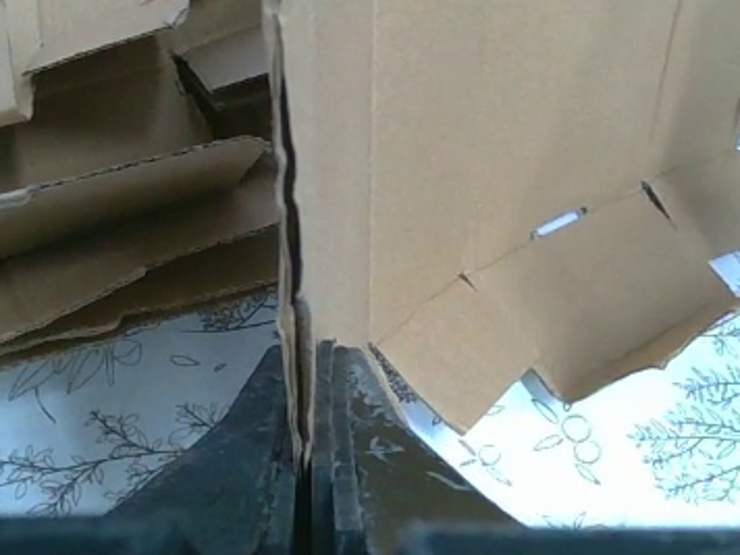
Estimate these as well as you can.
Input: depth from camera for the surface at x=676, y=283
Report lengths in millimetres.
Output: Depth: 323 millimetres.
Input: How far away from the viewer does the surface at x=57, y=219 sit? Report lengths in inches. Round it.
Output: 9 inches.
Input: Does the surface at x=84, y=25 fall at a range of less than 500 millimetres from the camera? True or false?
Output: true
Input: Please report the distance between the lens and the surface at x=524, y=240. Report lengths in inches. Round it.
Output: Looks like 13 inches.
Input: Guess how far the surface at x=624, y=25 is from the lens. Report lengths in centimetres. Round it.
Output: About 28 centimetres from the camera.
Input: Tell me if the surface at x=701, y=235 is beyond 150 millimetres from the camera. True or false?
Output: true
